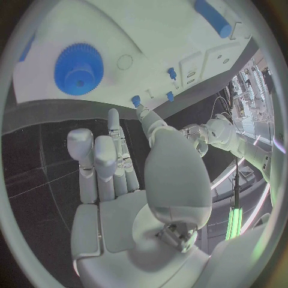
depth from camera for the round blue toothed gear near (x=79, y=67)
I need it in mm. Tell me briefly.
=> The round blue toothed gear near (x=79, y=67) sits about 54 millimeters away.
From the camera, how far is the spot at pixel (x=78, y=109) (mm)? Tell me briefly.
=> 144 millimeters, roughly.
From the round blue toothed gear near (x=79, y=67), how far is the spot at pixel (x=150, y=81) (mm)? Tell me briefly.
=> Estimated: 145 millimeters.
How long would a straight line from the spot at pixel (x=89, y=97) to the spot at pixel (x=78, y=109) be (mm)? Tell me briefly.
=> Around 46 millimeters, point to point.
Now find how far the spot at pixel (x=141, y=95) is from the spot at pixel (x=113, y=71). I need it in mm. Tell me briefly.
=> Around 119 millimeters.
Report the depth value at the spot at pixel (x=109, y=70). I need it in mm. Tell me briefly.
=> 96 millimeters from the camera.
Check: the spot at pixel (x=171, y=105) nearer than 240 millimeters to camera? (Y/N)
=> N
